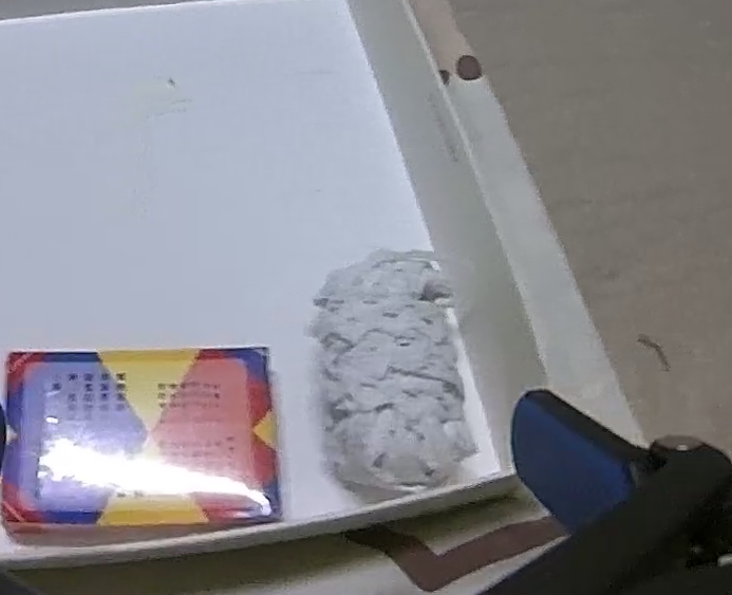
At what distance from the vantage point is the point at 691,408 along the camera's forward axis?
0.320 metres

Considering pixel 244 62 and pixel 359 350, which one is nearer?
pixel 359 350

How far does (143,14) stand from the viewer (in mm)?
361

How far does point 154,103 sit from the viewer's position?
33.5cm

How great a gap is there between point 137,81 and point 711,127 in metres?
0.309

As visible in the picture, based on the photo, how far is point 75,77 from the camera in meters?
0.334

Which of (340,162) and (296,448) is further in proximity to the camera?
(340,162)

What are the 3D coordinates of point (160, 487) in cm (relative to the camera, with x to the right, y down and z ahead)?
(-6.3, 6.1, 23.8)

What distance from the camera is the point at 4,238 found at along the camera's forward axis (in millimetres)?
289

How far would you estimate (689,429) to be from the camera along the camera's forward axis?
1.032ft

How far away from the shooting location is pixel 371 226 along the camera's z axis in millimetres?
324

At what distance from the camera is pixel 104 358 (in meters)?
0.254

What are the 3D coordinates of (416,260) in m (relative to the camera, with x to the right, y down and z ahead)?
(0.018, -0.013, 0.274)

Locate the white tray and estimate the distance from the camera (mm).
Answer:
[457,150], 296 mm

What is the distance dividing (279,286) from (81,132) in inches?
4.44

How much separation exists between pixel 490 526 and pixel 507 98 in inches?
8.79

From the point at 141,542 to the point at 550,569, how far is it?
198 mm

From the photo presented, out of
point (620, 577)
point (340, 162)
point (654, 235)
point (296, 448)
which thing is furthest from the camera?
point (654, 235)
